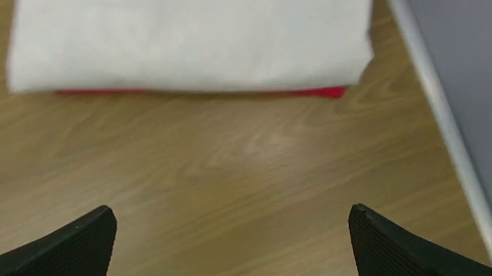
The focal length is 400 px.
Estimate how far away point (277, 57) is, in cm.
29.0
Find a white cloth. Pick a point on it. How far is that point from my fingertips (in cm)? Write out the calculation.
Where the fingertips would meet: at (229, 214), depth ≈ 14.9 cm
White cloth: at (153, 1), depth ≈ 27.9 cm
Forward = object depth − fingertip depth = 27.9 − 14.9 = 13.0 cm
Right of the fingertips ≈ -5.8 cm
Down from the fingertips ≈ -13.2 cm
Straight-line distance = √(forward² + right² + down²) = √(13.0² + (-5.8)² + (-13.2)²) = 19.4 cm
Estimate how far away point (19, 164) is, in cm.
33.1
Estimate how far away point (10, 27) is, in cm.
33.4
